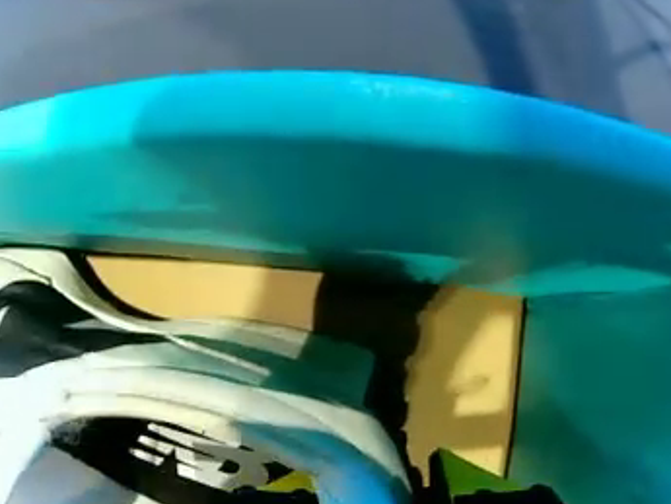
how far away is the spot at pixel x=535, y=464 from the camera in this shot
A. 314 millimeters
B. 493 millimeters
C. 200 millimeters
D. 127 millimeters
Answer:
D
How far is the spot at pixel x=395, y=390 from the spot at pixel x=141, y=281?
A. 127 millimeters
B. 261 millimeters
C. 538 millimeters
D. 1107 millimeters
Answer:
A
Give me the range from the camera to the spot at pixel x=141, y=281.
A. 180 millimeters
B. 100 millimeters
C. 55 millimeters
Answer:
A
Which of the spot at pixel x=613, y=491 or the spot at pixel x=551, y=300 is the shorter distance from the camera?
A. the spot at pixel x=551, y=300
B. the spot at pixel x=613, y=491
Answer:
B
Tell me if the spot at pixel x=561, y=438 is nearer to the camera than 50 millimeters.
A. Yes
B. No
Answer:
B
How far is the spot at pixel x=535, y=464 from the spot at pixel x=561, y=438?
A. 11 millimeters
B. 5 millimeters
C. 23 millimeters
Answer:
C
